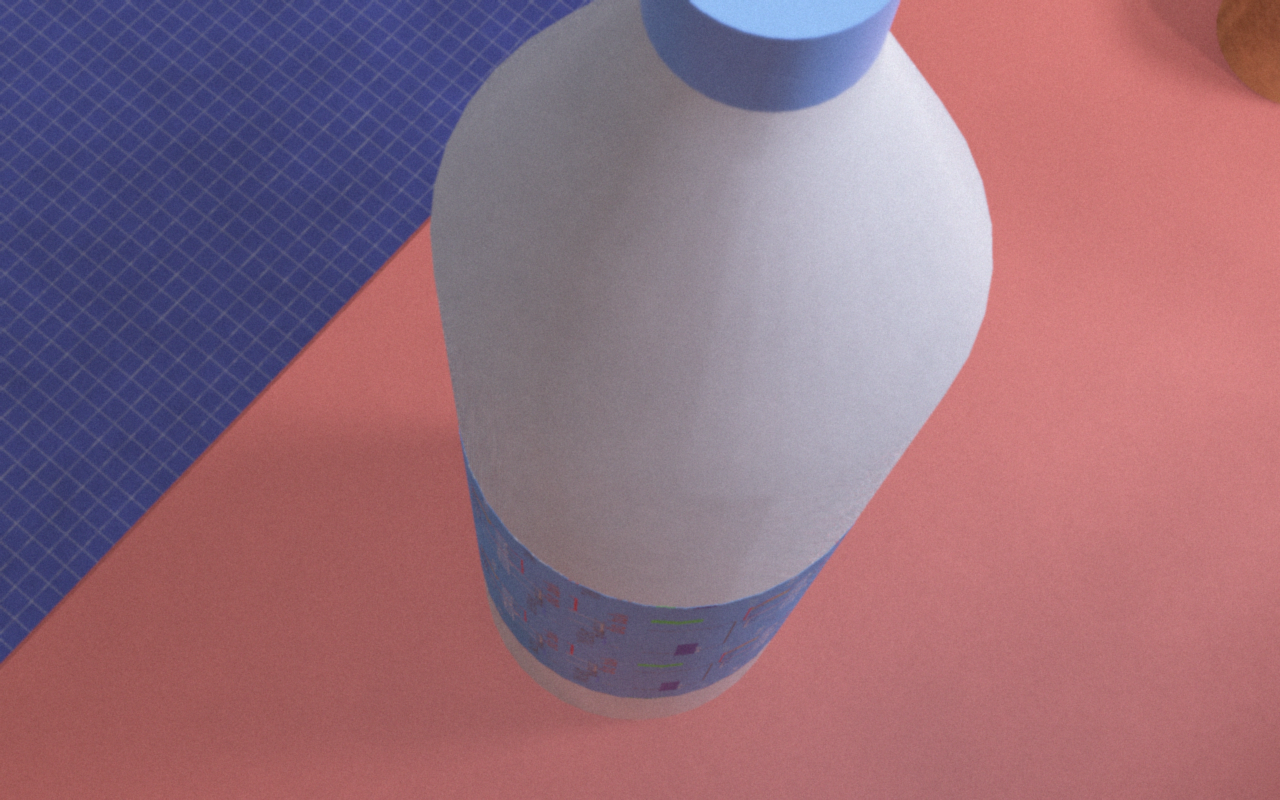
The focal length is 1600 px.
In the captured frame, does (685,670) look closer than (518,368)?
No

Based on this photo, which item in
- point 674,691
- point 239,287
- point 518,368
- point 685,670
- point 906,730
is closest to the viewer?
point 518,368

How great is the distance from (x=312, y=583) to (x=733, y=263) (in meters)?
0.29

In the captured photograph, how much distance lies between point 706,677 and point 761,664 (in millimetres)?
64

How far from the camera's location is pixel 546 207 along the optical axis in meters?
0.22

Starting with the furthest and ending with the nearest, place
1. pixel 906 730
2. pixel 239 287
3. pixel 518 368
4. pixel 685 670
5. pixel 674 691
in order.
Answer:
pixel 239 287
pixel 906 730
pixel 674 691
pixel 685 670
pixel 518 368

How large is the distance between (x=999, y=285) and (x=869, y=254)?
12.01 inches

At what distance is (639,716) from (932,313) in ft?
0.80

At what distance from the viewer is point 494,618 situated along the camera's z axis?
45.2 centimetres

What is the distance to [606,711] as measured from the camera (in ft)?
1.46

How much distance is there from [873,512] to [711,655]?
12.6cm

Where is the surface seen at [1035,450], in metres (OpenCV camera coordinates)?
(0.120, 0.015, 0.488)

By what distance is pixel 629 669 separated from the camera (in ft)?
1.24

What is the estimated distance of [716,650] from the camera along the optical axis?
1.191ft

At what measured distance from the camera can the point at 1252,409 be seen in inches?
19.55

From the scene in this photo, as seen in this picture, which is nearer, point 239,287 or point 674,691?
point 674,691

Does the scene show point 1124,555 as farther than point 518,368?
Yes

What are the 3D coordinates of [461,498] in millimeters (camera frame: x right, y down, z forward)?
(-53, 29, 473)

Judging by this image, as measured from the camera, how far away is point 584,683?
0.41m

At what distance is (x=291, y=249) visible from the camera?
1489 mm

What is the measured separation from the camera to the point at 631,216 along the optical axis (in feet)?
0.68

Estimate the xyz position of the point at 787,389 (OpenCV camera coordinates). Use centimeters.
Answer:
(2.0, -0.1, 22.2)

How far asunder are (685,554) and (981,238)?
2.81 inches
